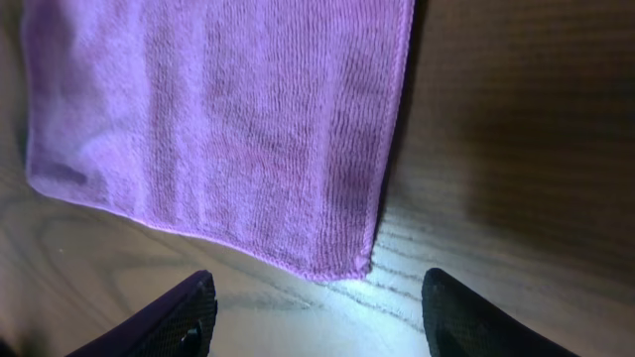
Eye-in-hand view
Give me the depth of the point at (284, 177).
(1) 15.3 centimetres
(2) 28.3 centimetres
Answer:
1
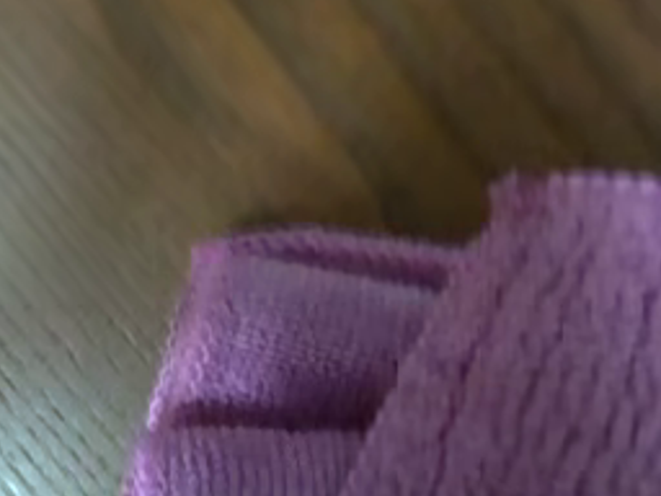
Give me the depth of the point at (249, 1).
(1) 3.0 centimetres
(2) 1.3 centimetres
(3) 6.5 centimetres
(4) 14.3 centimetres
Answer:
4
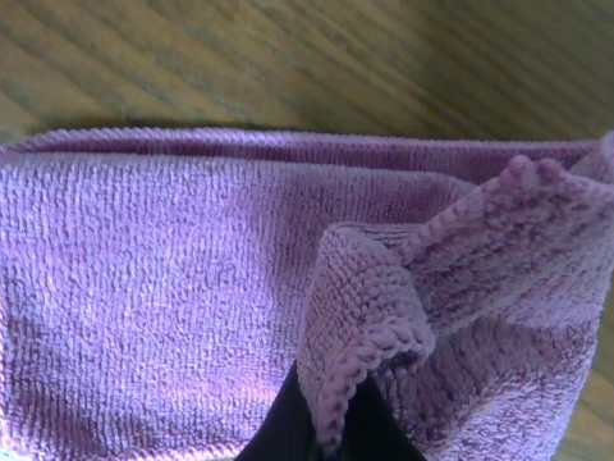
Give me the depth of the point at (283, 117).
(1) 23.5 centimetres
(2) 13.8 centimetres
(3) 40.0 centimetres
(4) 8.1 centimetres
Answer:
2
